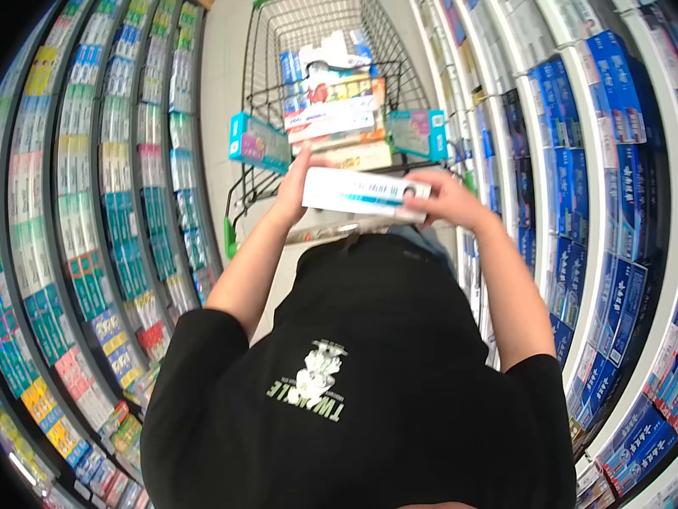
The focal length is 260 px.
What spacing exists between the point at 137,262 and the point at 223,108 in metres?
1.10

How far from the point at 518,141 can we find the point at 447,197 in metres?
0.57

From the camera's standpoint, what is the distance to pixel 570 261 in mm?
462

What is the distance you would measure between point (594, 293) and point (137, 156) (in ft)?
5.90

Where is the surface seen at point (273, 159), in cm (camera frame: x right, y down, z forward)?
(-17.4, -24.7, 63.3)

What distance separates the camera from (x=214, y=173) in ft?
4.98

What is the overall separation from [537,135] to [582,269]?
14.29 inches

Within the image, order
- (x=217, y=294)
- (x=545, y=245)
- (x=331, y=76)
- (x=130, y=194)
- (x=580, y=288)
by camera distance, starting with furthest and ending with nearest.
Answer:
(x=130, y=194) > (x=331, y=76) > (x=545, y=245) > (x=580, y=288) > (x=217, y=294)

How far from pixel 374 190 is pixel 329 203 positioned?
0.07 meters

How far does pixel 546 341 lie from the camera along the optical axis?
0.891 ft

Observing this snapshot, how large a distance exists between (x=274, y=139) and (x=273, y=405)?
628 mm

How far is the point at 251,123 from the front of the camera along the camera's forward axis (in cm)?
54.6

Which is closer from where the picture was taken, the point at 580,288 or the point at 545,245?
the point at 580,288

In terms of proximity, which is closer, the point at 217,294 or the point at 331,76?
the point at 217,294

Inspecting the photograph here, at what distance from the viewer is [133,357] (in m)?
0.78

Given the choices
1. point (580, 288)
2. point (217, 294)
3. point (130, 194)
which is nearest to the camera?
point (217, 294)

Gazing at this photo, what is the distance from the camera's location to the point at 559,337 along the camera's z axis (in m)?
0.51

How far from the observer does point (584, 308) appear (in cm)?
37.6

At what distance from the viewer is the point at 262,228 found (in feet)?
1.27

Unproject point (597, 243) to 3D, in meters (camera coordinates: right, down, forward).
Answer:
(0.519, -0.029, 0.328)

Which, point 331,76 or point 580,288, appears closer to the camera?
point 580,288

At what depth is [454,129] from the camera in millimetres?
1049

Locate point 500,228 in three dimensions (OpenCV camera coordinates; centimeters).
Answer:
(24.0, -4.1, 33.2)
